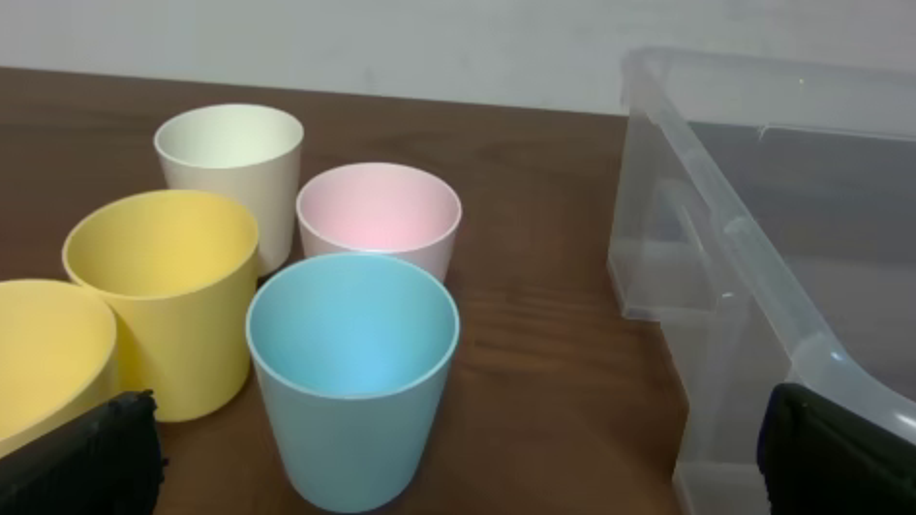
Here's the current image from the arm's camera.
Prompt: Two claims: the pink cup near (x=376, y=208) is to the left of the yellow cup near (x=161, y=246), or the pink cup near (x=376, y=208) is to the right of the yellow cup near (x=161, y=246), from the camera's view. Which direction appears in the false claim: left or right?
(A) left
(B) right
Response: A

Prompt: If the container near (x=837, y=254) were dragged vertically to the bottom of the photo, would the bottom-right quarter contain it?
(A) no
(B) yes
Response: B

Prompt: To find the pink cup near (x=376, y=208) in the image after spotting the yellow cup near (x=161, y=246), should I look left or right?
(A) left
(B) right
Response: B

